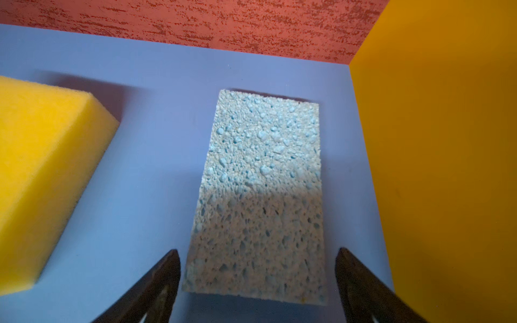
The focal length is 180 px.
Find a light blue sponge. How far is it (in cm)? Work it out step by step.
Position in the image: (262, 182)
Edge pixels: (199, 190), (322, 203)
Apparent span = √((322 - 199)² + (203 - 190)²) = 124 px
Actual span ≈ 7.6 cm
Depth = focal length × actual span / apparent span = 180 × 7.6 / 124 = 11.0 cm
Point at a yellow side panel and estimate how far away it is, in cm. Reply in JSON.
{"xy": [447, 167], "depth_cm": 8.6}
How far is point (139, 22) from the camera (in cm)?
31.1
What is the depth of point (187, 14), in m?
0.292
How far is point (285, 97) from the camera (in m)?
0.156
